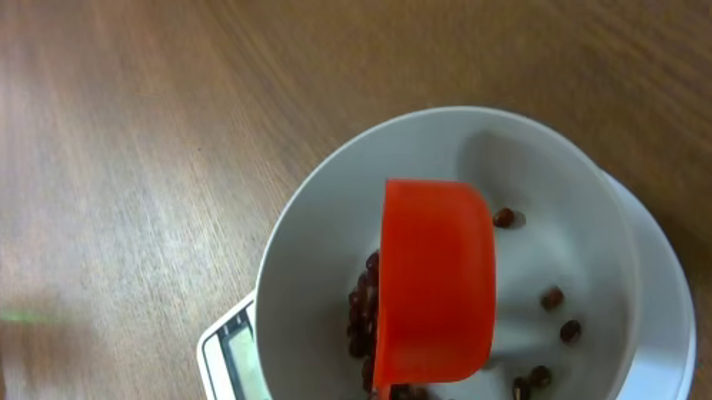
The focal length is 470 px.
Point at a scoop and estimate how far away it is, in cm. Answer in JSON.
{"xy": [438, 290], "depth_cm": 10.7}
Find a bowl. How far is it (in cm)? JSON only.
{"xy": [482, 147], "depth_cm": 15.7}
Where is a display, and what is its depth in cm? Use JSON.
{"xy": [243, 355], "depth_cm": 24.1}
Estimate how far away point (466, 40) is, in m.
0.266
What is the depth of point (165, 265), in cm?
31.2
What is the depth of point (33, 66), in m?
0.490
